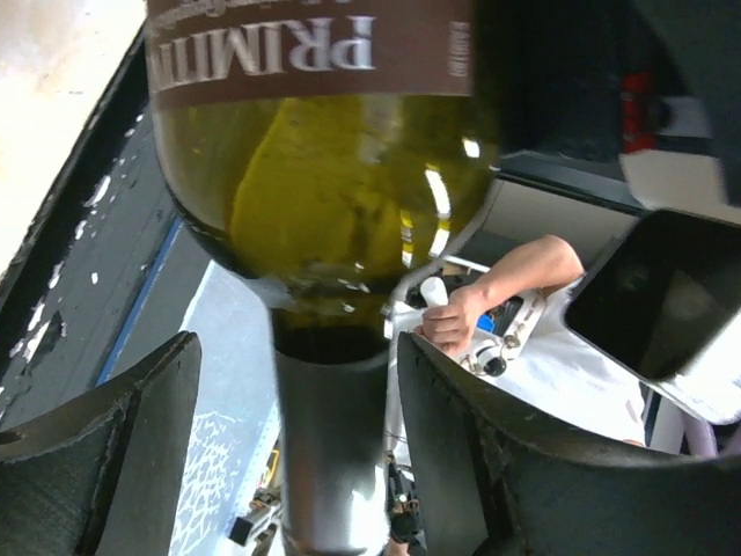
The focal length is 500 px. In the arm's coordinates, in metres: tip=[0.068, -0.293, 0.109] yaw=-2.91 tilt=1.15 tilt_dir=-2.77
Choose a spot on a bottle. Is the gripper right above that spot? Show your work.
Bottle: pixel (324, 99)
Where the gripper would land: (28, 246)
Gap right in the image ≈ -0.019 m (measured parallel to the ground, though from here the point appears right of the landing spot)
Gap up in the image ≈ 0.084 m
Image right, in the arm's axes = (cos(yaw), sin(yaw)) = (cos(-2.91), sin(-2.91)) = (-0.973, -0.230)
Image up, in the arm's axes = (-sin(yaw), cos(yaw)) = (0.230, -0.973)
Move = gap right * image right + gap up * image up = -0.019 * (-0.973, -0.230) + 0.084 * (0.230, -0.973) = (0.038, -0.077) m
Goal = tip + move = (0.068, -0.293) + (0.038, -0.077) = (0.106, -0.370) m
Length of the move = sqrt(0.038^2 + (-0.077)^2) = 0.086 m
Lined up (within 0.02 m)? 0.086 >= 0.02, so no
